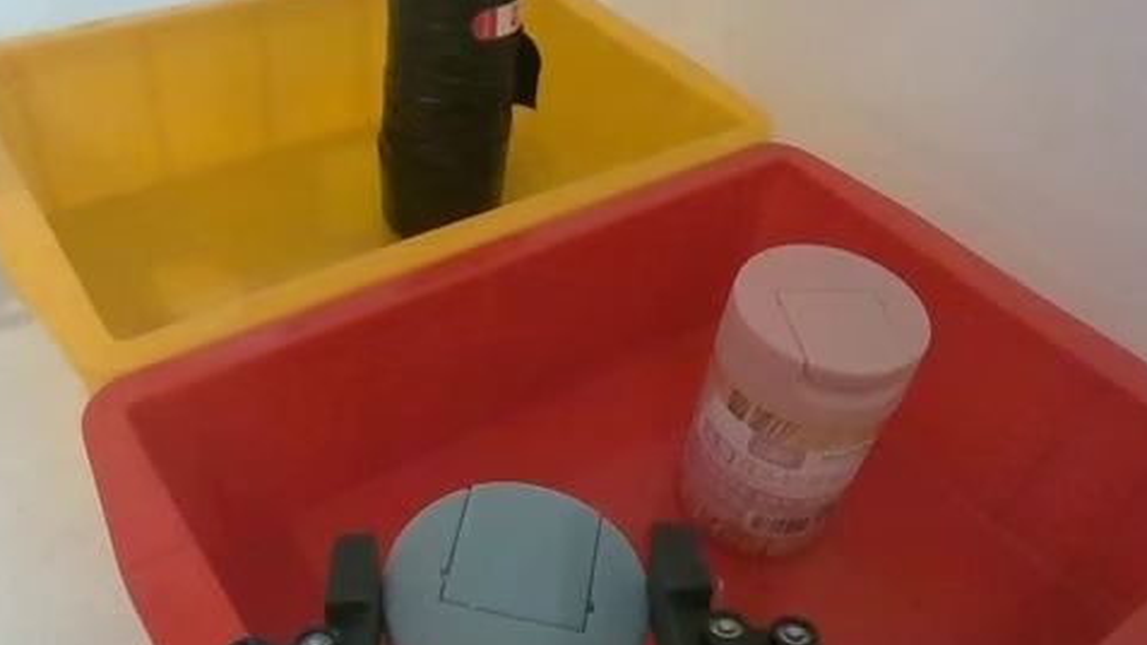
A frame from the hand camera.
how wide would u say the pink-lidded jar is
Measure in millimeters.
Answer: 43 millimetres.
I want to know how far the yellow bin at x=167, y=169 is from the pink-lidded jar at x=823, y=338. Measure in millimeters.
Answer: 276 millimetres.
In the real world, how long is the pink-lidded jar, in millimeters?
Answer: 89 millimetres.
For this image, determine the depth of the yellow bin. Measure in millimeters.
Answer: 389 millimetres.
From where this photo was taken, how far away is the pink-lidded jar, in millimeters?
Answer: 225 millimetres.
